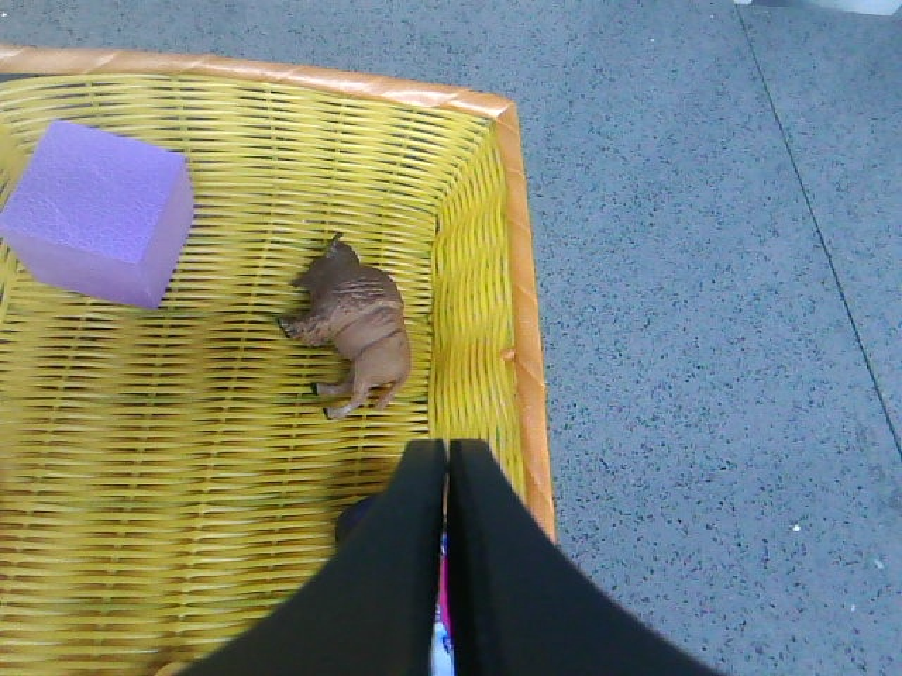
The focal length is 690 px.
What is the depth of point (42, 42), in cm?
42.3
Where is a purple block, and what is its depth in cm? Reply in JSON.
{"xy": [95, 218], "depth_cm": 30.8}
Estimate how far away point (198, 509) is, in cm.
32.2
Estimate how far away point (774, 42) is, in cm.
53.5
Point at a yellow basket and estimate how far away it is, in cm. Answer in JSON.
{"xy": [176, 475], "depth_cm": 32.7}
